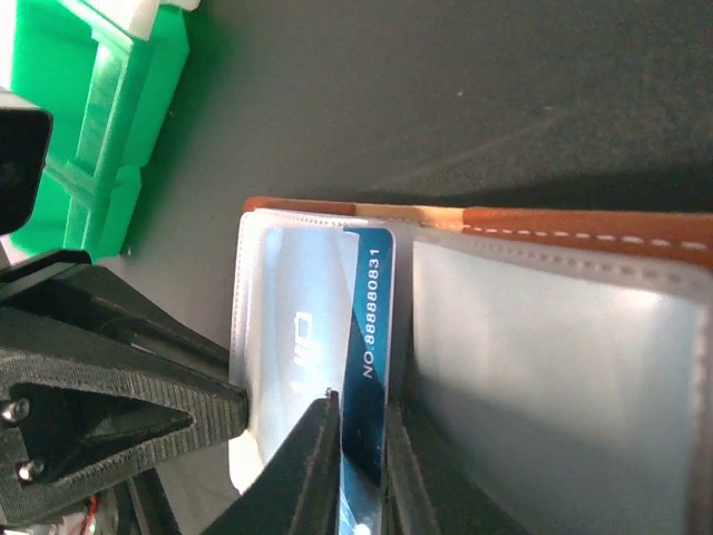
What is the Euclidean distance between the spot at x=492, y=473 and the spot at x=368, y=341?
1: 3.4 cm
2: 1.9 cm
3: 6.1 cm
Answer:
1
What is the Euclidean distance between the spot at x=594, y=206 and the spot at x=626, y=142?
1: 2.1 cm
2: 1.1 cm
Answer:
2
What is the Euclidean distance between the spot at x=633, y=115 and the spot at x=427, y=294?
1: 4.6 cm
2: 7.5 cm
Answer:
1
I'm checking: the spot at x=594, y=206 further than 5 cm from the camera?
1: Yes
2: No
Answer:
1
